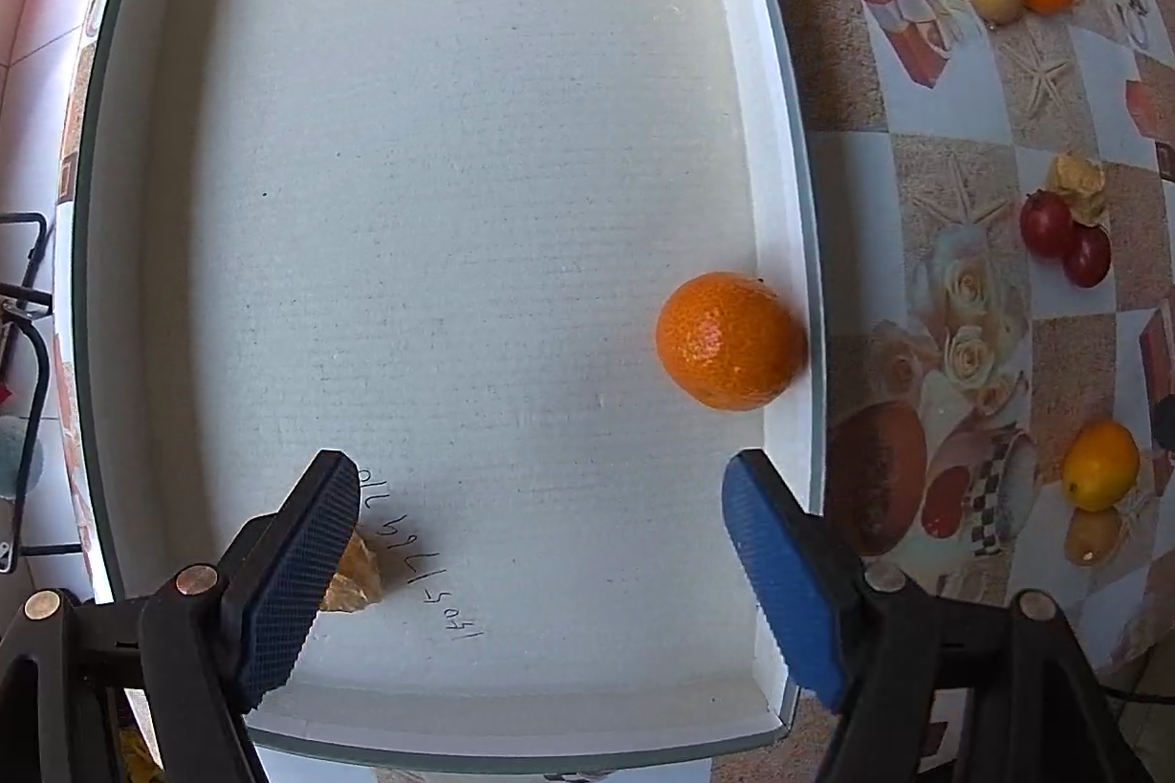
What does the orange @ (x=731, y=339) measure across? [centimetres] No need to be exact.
Best guess: 4cm.
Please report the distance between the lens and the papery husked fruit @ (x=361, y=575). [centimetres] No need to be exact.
Close to 15cm.
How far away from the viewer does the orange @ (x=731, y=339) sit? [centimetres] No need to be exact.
I'd say 13cm.
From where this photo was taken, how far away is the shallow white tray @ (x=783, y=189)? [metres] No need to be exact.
About 0.14m.
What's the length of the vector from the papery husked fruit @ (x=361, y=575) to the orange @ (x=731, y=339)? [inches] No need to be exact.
About 5in apart.
